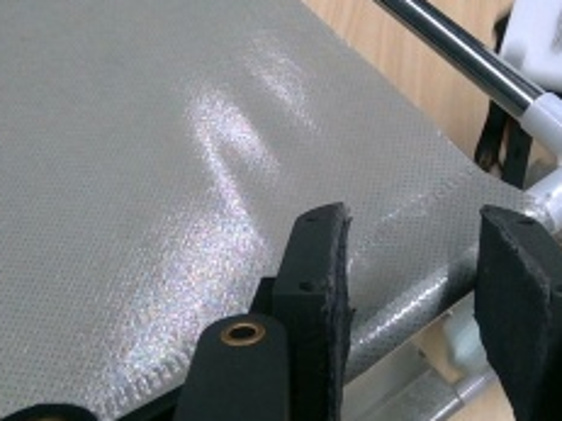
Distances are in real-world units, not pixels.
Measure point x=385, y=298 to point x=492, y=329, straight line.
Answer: 1.0 inches.
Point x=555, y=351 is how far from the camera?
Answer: 2.7 inches.
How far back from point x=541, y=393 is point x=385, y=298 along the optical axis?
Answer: 1.5 inches.
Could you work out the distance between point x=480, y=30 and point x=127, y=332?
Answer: 14.9 inches.
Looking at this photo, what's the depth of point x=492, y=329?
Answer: 3.5 inches.
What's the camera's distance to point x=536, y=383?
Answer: 2.8 inches.
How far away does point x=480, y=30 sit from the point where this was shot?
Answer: 16.1 inches.
